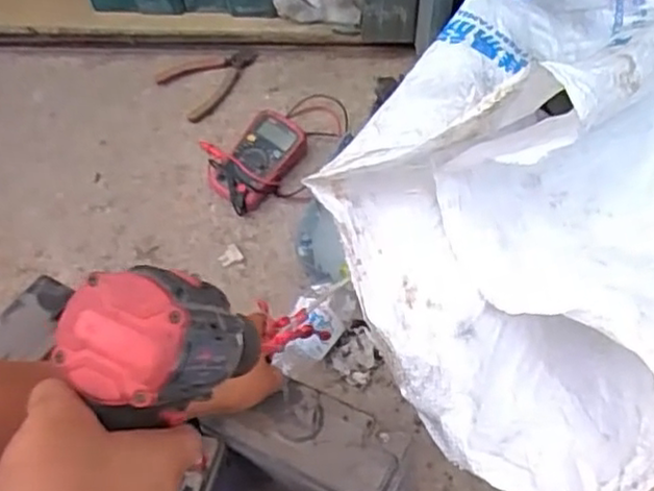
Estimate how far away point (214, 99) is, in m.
1.003
